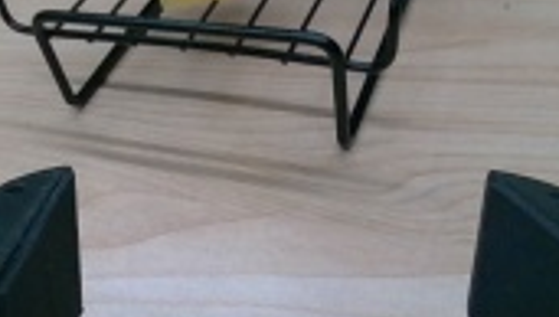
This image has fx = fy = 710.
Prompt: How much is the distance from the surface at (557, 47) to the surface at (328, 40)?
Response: roughly 9.9 cm

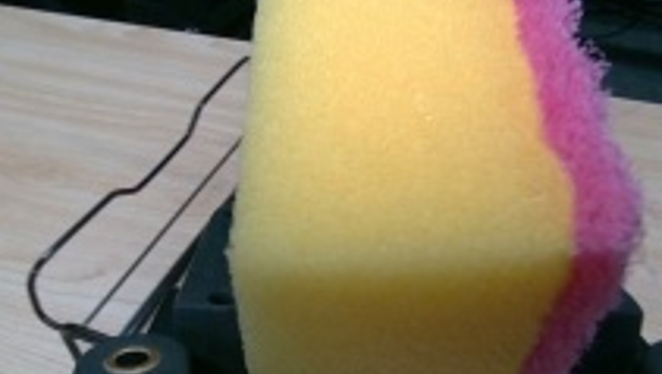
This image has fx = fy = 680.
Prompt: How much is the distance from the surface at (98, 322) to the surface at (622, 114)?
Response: roughly 32.9 cm

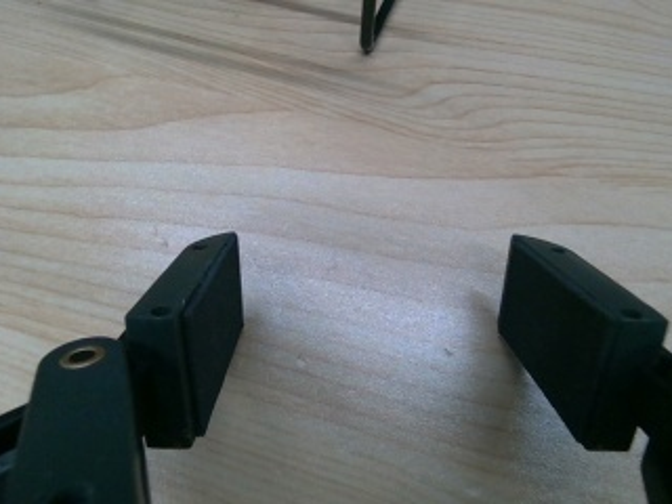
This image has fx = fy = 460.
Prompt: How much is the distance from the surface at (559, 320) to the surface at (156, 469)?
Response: roughly 8.2 cm

